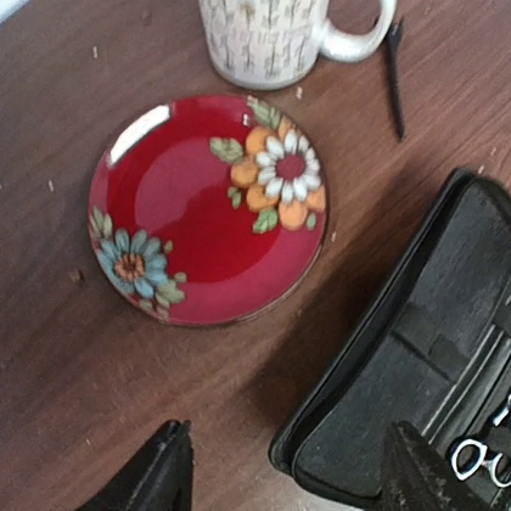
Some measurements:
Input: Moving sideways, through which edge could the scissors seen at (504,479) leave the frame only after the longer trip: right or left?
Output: left
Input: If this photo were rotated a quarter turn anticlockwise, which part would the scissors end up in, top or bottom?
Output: top
